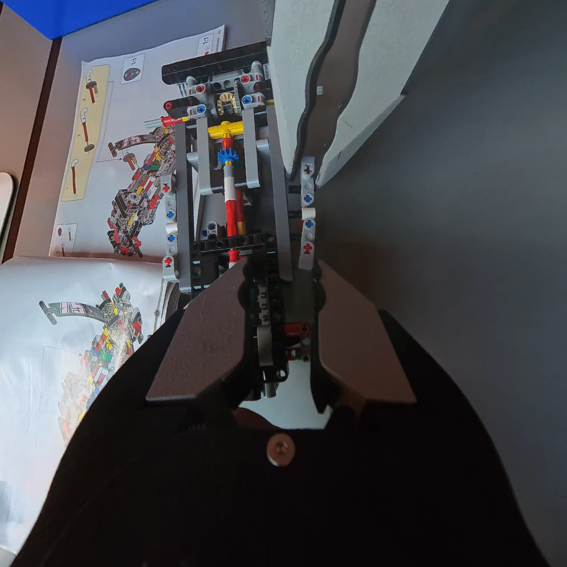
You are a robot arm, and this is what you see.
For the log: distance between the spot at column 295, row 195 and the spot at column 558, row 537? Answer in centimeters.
25.4 centimetres
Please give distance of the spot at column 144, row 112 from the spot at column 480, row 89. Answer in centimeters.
30.5 centimetres
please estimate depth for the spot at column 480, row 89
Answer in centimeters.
16.5 centimetres
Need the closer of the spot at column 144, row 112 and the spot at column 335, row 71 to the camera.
The spot at column 335, row 71
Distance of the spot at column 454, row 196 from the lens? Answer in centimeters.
16.1 centimetres
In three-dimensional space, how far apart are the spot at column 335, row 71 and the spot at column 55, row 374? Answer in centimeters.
36.4 centimetres
